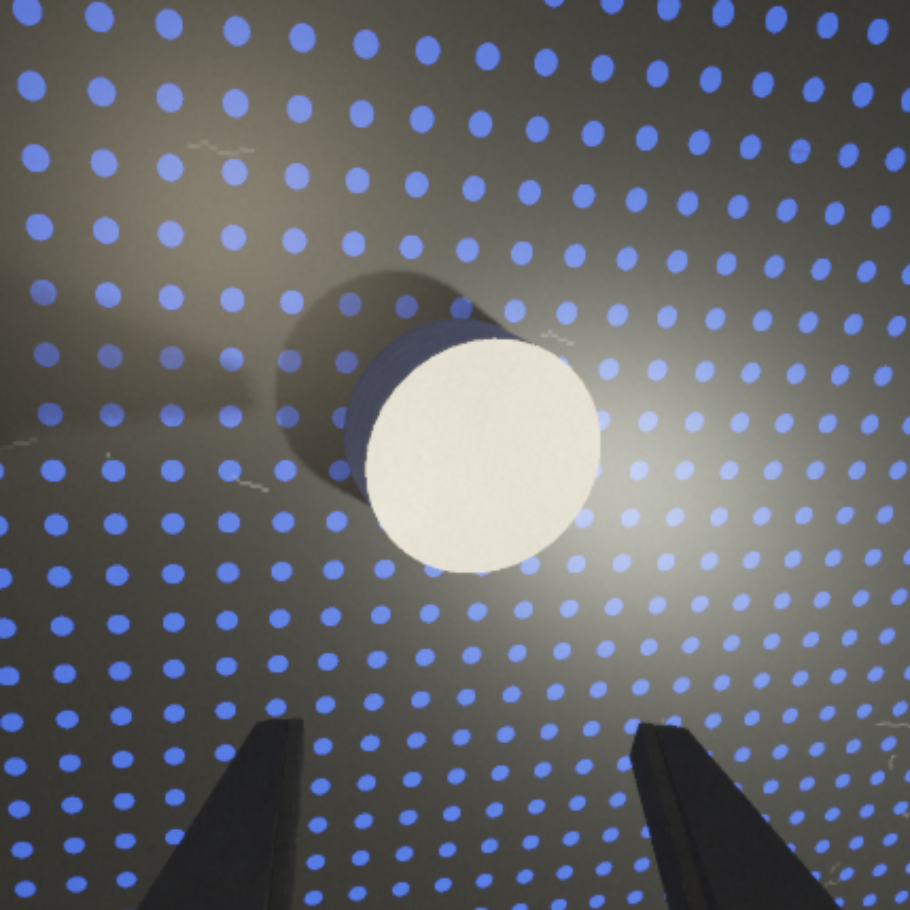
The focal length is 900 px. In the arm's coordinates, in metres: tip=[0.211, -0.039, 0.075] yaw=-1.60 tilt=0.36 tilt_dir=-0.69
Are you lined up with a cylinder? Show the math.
Cylinder: at (471, 444)
Spot straight below the gripper: (361, 533)
Error right in the picture ~ 0.016 m
Error up in the picture ~ 0.025 m
Picture right, in the arm's axes = (cos(yaw), sin(yaw)) = (cos(-1.60), sin(-1.60)) = (-0.029, -1.000)
Picture up, in the arm's axes = (-sin(yaw), cos(yaw)) = (1.000, -0.029)
Move = error right * picture right + error up * picture up = 0.016 * (-0.029, -1.000) + 0.025 * (1.000, -0.029) = (0.025, -0.017) m
Target = tip + move = (0.211, -0.039) + (0.025, -0.017) = (0.236, -0.056) m
Length of the move = sqrt(0.025**2 + (-0.017)**2) = 0.030 m
Lined up (within 0.02 m)? 0.030 >= 0.02, so no
